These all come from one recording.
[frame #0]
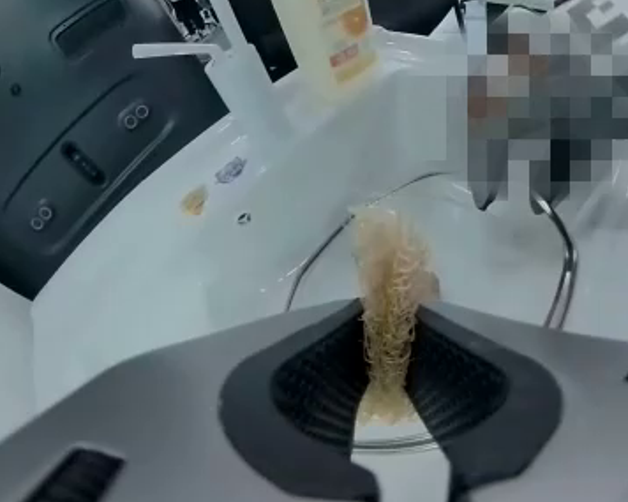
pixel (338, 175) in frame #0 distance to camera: 350 millimeters.
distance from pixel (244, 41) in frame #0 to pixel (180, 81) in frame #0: 278 millimeters.
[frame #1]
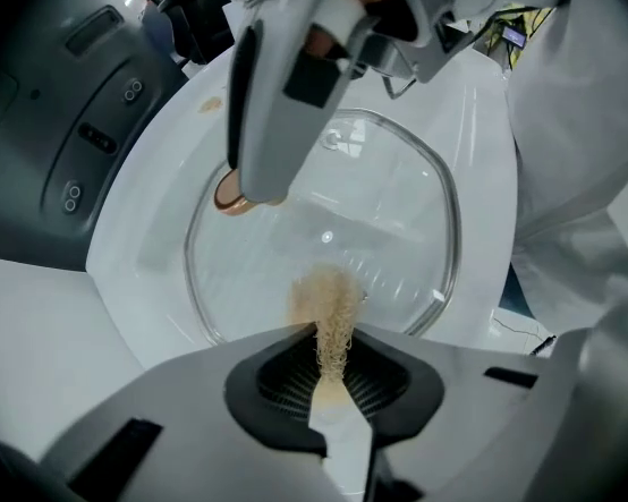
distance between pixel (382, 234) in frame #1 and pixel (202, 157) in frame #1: 251 millimeters.
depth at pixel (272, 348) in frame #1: 75 millimeters.
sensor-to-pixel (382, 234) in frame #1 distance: 170 millimeters.
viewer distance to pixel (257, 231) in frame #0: 336 millimeters.
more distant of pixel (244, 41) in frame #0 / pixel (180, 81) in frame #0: Pixel (180, 81) in frame #0.
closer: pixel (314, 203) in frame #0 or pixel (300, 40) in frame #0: Pixel (300, 40) in frame #0.
